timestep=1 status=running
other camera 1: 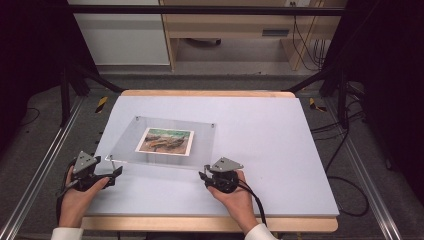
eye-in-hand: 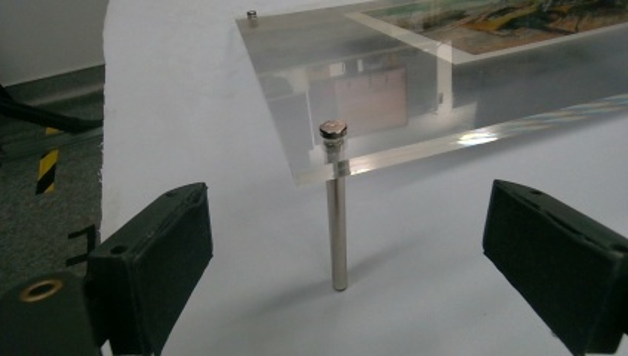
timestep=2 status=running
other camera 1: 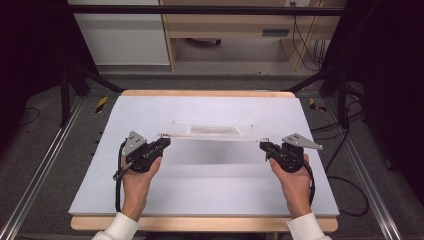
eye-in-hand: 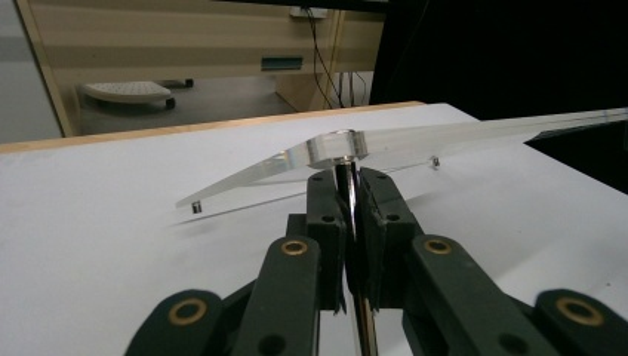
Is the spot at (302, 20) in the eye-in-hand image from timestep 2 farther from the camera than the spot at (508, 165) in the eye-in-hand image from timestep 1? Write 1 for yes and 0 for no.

1

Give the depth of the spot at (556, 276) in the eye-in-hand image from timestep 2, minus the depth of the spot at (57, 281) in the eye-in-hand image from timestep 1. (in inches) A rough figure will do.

9 in

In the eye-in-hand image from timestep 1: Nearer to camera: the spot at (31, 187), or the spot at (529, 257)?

The spot at (529, 257)

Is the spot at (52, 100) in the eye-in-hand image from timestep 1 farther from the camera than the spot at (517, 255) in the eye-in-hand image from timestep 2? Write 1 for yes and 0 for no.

1

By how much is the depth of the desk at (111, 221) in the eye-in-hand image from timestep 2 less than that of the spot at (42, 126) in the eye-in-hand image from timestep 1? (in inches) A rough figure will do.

32 in

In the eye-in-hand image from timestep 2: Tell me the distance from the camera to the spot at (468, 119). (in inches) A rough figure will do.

Approx. 23 in

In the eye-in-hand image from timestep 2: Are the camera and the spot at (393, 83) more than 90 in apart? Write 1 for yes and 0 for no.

0

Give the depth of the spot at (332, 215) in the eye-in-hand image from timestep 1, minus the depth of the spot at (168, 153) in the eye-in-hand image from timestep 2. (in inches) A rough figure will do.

-10 in

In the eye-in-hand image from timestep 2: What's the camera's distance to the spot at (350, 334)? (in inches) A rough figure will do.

Approx. 9 in

